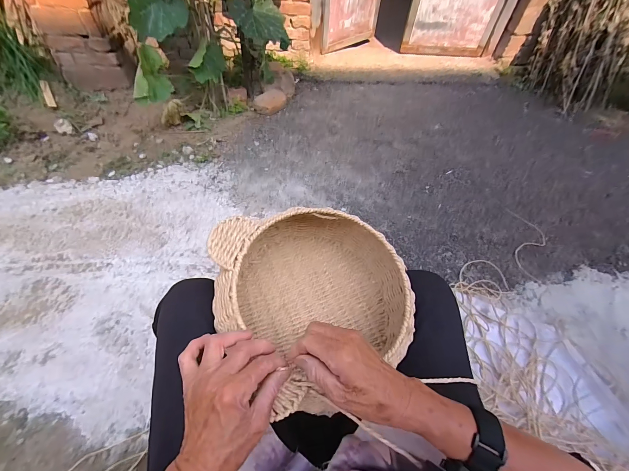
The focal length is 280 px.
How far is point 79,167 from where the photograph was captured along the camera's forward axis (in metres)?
1.33

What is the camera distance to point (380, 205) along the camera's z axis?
4.160 ft

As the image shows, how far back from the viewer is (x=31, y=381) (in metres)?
0.76

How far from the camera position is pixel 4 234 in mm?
1051

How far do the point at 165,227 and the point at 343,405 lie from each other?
1.06 meters

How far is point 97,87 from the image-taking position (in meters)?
1.72

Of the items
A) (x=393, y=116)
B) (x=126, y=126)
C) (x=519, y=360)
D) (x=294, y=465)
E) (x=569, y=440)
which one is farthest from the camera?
(x=393, y=116)

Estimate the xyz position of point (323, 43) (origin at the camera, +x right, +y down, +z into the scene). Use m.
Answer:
(0.072, -1.490, 2.150)

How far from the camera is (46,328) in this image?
85.3 centimetres

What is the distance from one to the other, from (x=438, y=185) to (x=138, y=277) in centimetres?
137.6

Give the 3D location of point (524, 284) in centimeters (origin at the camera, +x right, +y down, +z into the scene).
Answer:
(82.9, 19.4, 109.4)

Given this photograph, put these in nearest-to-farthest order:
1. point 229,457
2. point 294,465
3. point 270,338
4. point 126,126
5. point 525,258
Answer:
point 229,457, point 294,465, point 270,338, point 525,258, point 126,126

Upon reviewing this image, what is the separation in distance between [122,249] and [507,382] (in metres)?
1.35

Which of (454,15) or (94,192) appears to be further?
(454,15)

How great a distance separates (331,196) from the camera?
128.5 centimetres

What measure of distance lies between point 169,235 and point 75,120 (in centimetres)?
110.6

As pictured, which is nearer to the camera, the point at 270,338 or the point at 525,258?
the point at 270,338

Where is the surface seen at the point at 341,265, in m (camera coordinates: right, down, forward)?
(0.052, 0.059, 0.547)

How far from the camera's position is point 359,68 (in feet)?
7.00

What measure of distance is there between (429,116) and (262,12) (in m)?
1.16

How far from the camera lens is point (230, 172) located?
1.33 meters

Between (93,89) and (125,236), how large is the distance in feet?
4.27
